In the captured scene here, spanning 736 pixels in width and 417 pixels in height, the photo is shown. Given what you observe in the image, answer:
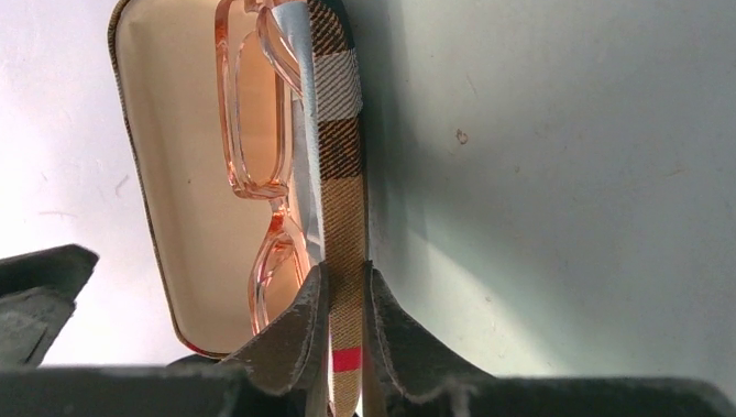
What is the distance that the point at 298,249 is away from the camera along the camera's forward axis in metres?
0.173

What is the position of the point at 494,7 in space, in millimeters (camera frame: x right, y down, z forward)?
(25, -39, 94)

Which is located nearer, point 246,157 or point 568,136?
point 568,136

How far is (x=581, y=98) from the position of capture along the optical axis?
84 mm

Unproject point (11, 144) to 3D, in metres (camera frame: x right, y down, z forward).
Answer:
(-0.460, -0.083, 0.593)

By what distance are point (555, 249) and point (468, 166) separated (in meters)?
0.030

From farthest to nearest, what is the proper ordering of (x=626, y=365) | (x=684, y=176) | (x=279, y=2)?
1. (x=279, y=2)
2. (x=626, y=365)
3. (x=684, y=176)

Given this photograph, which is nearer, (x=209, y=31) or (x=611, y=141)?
(x=611, y=141)

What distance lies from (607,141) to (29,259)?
0.216 metres

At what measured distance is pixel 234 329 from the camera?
206mm

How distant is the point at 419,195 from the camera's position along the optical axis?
0.147 metres

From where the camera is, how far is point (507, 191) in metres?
0.110

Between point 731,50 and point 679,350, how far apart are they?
51 mm

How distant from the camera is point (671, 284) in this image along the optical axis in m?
0.081

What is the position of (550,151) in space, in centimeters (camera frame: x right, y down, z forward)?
(3.6, -1.1, 9.4)

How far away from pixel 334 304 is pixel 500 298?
4.8 centimetres

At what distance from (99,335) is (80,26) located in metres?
0.456

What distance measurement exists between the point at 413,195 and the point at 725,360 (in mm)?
90

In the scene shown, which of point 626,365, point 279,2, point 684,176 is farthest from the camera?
point 279,2

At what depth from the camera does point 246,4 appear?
0.142 metres

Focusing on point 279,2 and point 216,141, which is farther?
point 216,141

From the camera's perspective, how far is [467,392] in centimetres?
3.3

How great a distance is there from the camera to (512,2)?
0.090 m
